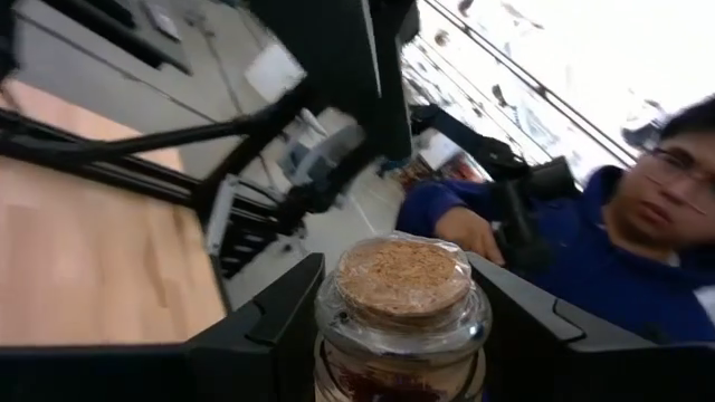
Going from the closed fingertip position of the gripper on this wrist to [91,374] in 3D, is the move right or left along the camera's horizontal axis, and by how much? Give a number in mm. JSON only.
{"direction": "left", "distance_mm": 36}

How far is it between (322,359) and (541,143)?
13.288ft

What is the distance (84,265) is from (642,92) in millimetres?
4034

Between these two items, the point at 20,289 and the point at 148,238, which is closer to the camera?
the point at 20,289

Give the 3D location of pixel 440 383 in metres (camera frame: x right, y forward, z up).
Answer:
(0.015, 0.068, -0.034)

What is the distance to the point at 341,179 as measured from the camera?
2.653 feet

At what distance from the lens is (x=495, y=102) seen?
3.881 m

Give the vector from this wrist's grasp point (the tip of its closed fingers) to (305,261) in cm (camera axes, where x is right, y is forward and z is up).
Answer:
(-2.5, -1.2, 0.4)

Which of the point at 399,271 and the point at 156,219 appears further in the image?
the point at 156,219

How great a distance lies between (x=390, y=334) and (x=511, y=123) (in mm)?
4156

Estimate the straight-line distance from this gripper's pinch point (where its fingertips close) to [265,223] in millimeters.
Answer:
756

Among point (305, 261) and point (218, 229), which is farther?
point (218, 229)

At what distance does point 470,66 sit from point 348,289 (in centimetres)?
442.7

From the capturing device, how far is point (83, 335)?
39.8 cm

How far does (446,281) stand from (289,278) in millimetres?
36

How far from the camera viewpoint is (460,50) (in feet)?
13.416

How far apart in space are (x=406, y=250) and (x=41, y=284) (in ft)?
1.609

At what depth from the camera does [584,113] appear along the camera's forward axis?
344.1cm

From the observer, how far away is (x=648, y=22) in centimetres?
298.5

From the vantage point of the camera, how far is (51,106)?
57.0cm

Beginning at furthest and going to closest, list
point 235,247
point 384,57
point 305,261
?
1. point 235,247
2. point 384,57
3. point 305,261

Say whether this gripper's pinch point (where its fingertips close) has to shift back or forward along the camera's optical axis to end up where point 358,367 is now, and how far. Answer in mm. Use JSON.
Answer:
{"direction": "back", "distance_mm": 41}

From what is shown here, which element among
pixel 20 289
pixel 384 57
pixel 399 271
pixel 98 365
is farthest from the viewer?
pixel 20 289

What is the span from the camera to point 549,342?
61 millimetres

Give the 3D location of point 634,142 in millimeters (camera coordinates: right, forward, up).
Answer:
(2493, 3269, 567)

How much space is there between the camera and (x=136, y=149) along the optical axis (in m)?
0.551

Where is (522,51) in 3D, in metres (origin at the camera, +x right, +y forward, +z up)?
(1.670, 3.717, 1.579)
